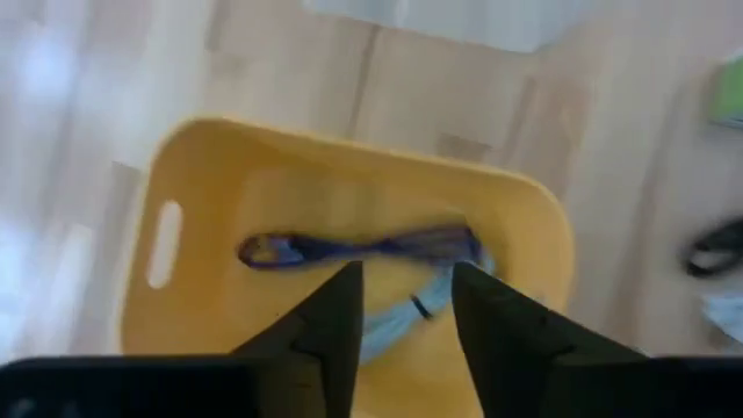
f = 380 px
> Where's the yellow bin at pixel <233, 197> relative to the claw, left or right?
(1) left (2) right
(1) left
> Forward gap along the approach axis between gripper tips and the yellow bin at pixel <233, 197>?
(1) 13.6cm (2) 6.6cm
(1) 13.6cm
